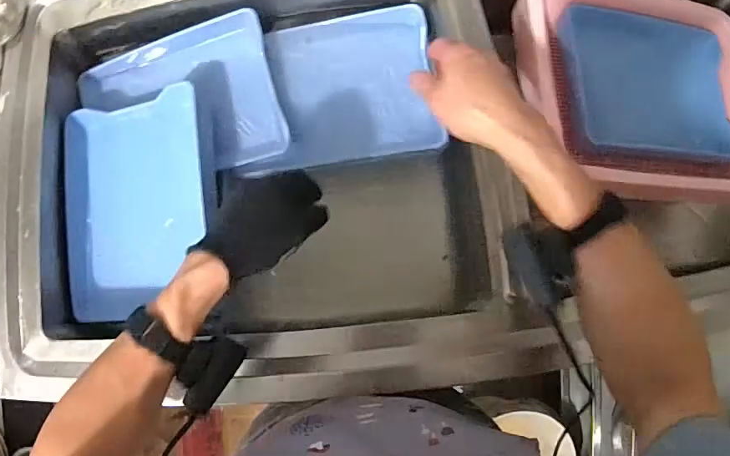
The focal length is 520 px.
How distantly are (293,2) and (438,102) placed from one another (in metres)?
0.33

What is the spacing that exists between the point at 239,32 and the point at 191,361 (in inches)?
17.49

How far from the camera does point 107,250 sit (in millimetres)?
600

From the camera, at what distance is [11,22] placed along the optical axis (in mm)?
545

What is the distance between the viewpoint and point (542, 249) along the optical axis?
1.268 feet

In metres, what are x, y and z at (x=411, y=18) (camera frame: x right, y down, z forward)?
(0.070, -0.272, 0.639)

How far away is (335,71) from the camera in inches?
26.25

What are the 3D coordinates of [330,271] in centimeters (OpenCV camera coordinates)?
(-4.3, 5.4, 63.8)

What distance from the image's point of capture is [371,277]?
64.6 centimetres

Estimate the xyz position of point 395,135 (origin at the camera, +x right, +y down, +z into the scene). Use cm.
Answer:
(4.0, -11.5, 64.3)

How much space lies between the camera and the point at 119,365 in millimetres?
349

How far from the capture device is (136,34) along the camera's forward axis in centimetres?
63.4

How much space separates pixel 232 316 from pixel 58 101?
36.9cm

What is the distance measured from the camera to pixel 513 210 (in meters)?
0.52

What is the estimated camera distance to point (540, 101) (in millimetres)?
584
